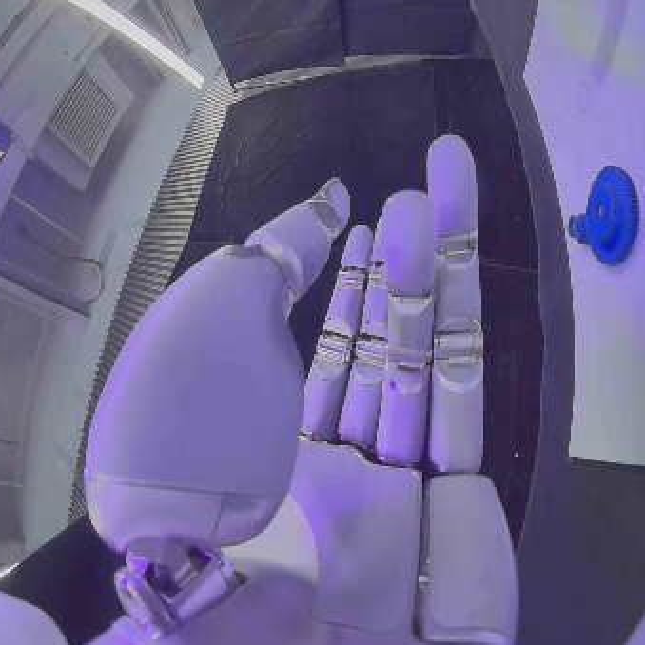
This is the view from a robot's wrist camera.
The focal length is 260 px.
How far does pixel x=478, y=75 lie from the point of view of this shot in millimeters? 782 millimeters
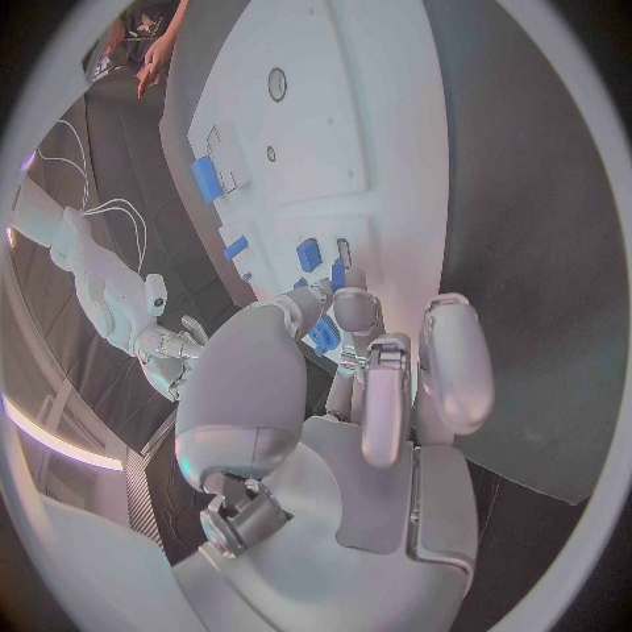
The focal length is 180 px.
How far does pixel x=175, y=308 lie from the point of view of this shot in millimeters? 1009 millimeters
